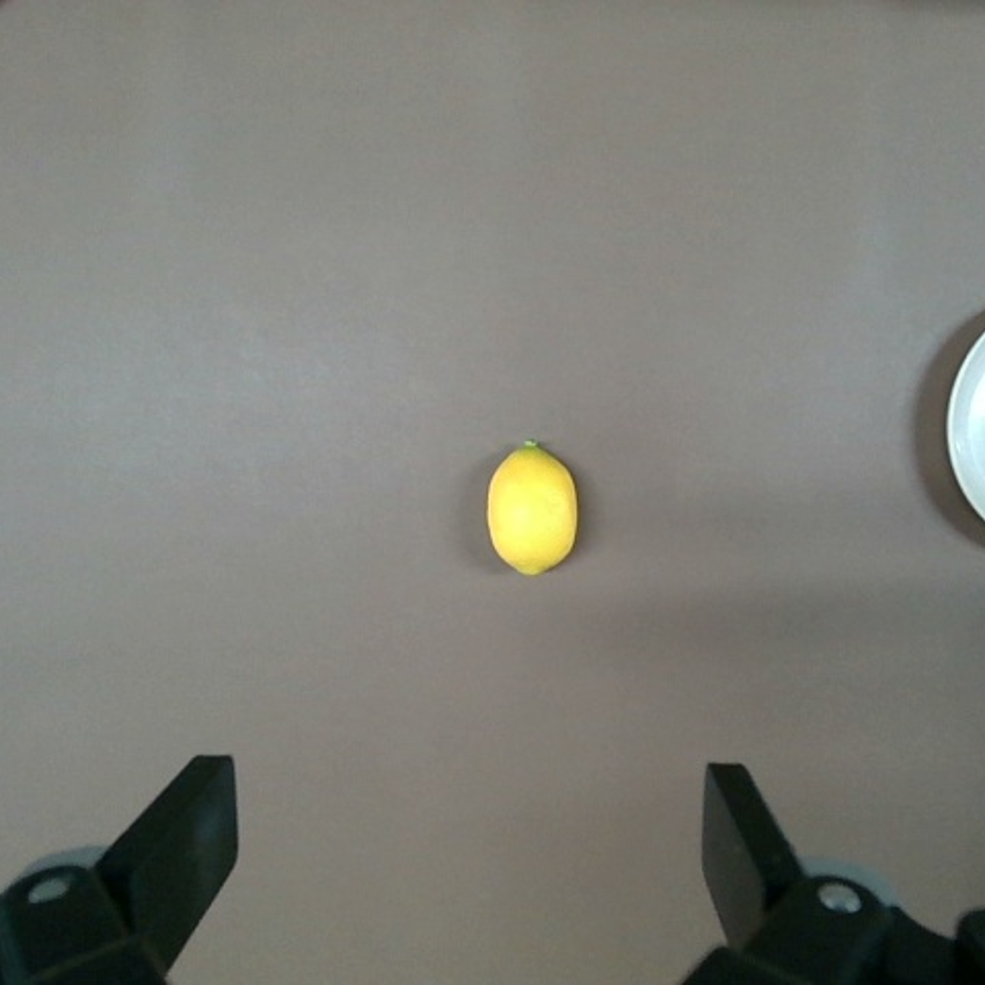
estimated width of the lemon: 5.9 centimeters
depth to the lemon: 54.2 centimeters
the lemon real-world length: 9.3 centimeters
